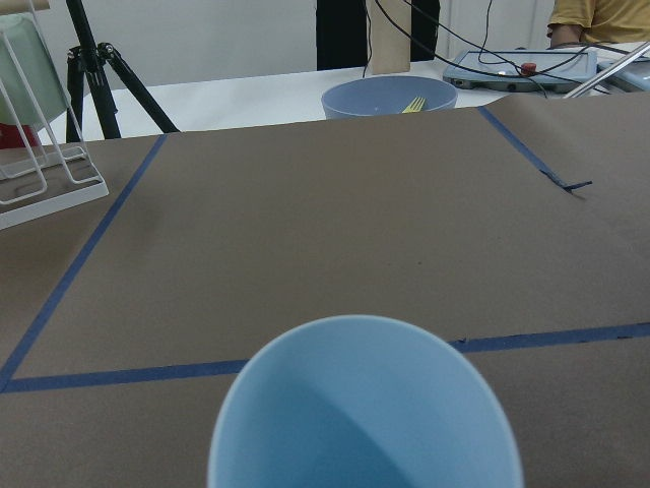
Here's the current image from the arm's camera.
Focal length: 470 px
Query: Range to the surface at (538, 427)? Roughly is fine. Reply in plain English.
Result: The camera is separated from the surface at (538, 427) by 22 centimetres.
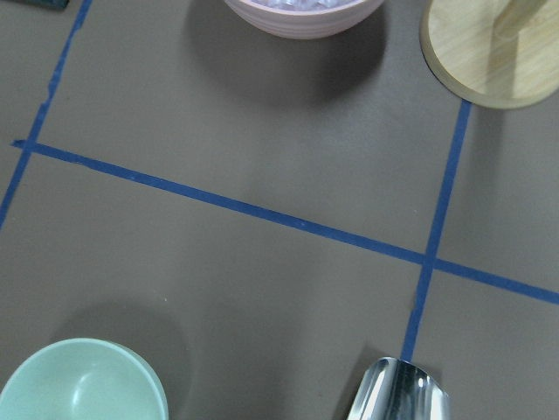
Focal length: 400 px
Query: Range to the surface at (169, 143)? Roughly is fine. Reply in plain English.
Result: The camera is separated from the surface at (169, 143) by 39 centimetres.
